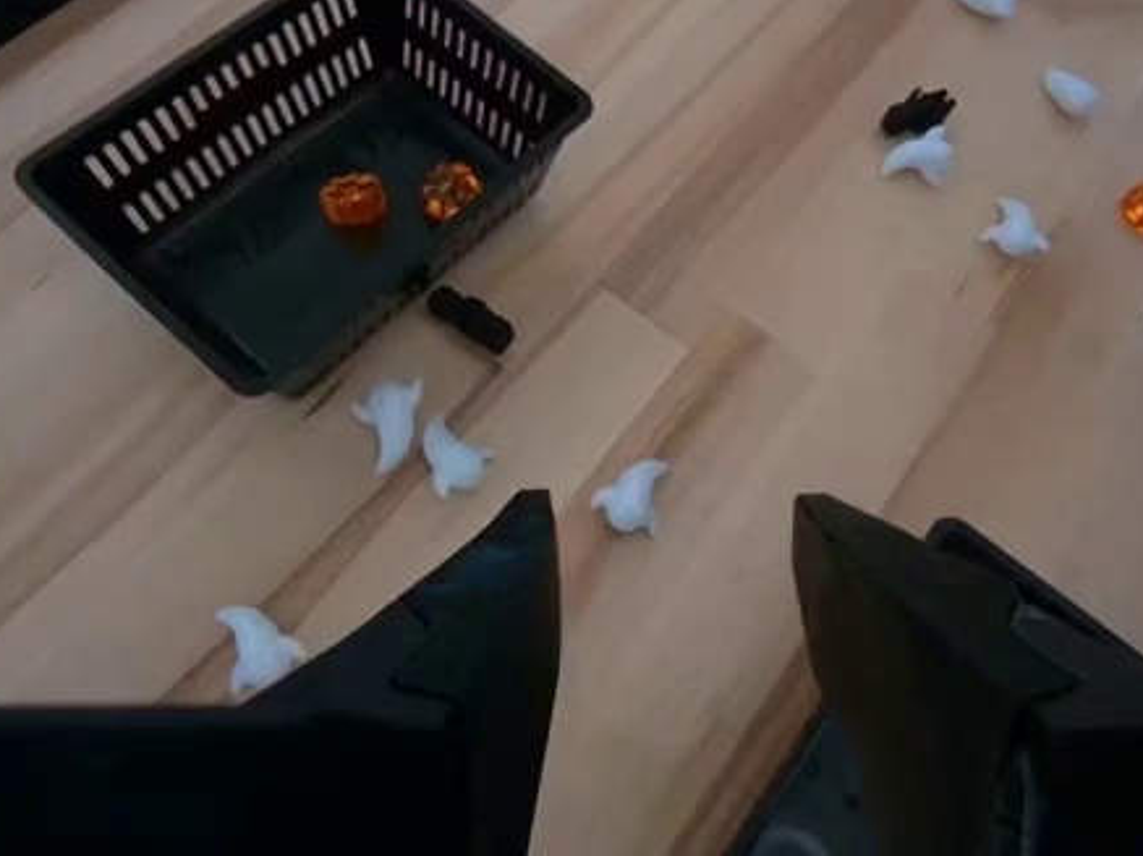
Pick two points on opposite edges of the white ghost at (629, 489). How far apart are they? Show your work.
Physical span ≈ 2.5 cm
Edge pixels: (621, 532), (635, 463)
Span in the image = √((635 - 621)² + (532 - 463)²) = 70 px
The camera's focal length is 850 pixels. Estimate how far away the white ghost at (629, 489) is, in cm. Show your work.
Distance = focal length × physical span / span in the image = 850 × 2.5 / 70 = 30.4 cm
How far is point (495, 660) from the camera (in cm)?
6.8
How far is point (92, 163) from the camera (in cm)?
27.8
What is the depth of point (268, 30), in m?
0.302
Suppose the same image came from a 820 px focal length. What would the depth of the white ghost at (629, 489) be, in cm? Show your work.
Distance = focal length × physical span / span in the image = 820 × 2.5 / 70 = 29.3 cm
